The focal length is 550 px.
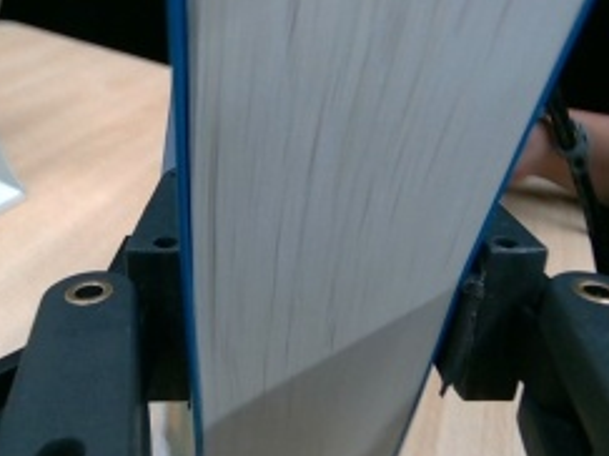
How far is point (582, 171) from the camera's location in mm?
383

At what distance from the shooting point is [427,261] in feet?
0.241

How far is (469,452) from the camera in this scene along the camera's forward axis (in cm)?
23.5

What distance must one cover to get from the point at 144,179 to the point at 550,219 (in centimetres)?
29.7

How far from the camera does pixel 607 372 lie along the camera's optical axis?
62 millimetres

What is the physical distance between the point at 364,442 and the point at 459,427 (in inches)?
6.88

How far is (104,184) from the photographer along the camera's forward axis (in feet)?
1.143

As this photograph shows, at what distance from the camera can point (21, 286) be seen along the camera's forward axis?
0.263 meters

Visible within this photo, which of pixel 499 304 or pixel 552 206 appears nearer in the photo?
pixel 499 304

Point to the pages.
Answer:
[347, 191]

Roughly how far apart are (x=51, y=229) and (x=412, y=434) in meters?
0.219

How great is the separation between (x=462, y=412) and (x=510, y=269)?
19.3cm

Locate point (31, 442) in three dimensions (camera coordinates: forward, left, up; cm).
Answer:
(5.1, 2.6, -2.1)

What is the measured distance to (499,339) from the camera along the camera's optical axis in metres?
0.085

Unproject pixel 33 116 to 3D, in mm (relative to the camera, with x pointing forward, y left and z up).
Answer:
(404, 208, 86)

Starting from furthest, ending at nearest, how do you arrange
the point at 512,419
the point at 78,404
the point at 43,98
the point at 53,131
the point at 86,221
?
the point at 43,98 > the point at 53,131 > the point at 86,221 > the point at 512,419 > the point at 78,404

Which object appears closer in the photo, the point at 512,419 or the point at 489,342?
the point at 489,342

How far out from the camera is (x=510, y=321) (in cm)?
8.4
